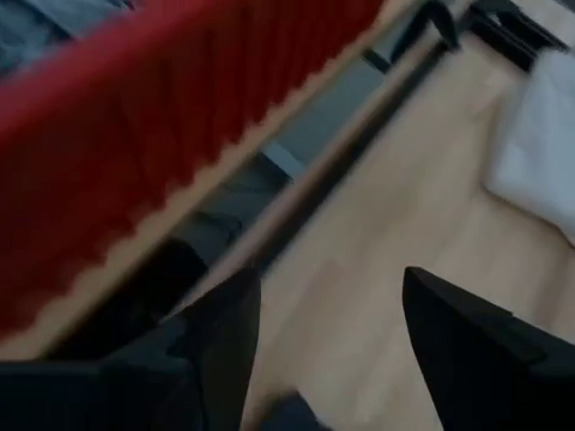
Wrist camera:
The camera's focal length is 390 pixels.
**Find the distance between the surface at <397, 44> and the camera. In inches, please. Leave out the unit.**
19.1

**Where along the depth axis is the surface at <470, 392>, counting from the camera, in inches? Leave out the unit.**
2.9

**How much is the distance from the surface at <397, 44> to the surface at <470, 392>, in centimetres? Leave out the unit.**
49.4

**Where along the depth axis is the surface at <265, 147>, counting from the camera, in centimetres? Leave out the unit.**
38.9

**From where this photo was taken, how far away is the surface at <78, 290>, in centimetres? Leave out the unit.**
28.8

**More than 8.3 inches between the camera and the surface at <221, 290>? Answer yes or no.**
No

